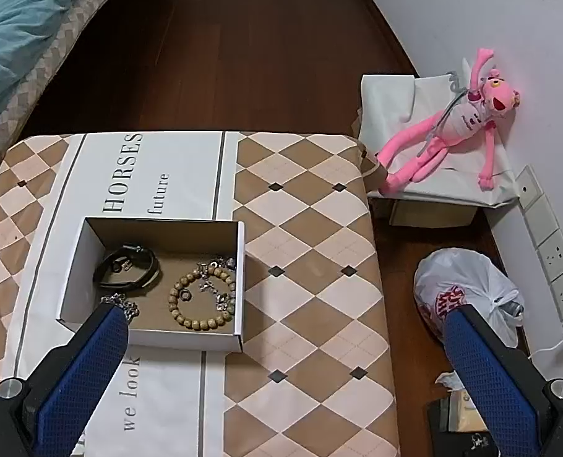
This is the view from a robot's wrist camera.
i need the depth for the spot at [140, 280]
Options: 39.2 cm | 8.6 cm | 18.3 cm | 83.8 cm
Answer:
39.2 cm
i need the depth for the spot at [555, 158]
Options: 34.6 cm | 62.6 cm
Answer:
62.6 cm
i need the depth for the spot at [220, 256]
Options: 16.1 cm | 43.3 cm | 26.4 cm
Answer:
43.3 cm
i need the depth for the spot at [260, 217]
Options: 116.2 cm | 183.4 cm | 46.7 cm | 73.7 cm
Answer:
46.7 cm
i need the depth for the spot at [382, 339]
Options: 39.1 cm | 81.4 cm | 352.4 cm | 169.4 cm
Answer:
39.1 cm
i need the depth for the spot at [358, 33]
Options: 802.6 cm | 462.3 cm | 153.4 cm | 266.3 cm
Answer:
153.4 cm
